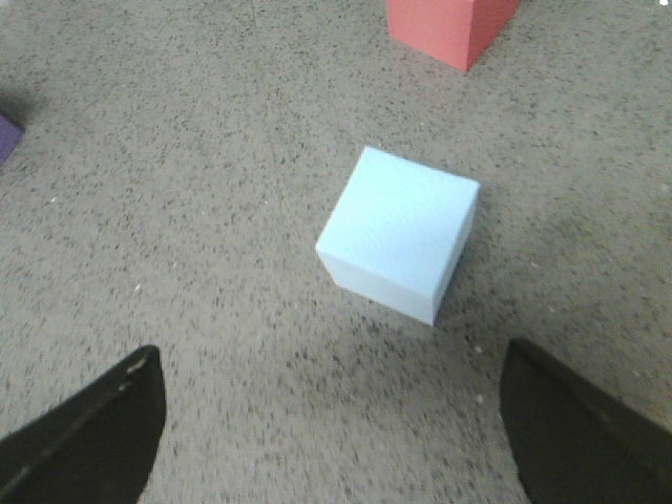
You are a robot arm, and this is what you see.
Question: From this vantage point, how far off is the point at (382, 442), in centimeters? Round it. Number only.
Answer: 26

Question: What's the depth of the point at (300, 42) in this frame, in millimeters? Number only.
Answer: 369

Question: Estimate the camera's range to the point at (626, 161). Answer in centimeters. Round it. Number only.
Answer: 30

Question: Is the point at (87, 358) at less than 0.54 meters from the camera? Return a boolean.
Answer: true

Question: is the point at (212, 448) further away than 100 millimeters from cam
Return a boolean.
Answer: true

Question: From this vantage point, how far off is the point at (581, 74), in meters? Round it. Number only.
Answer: 0.32

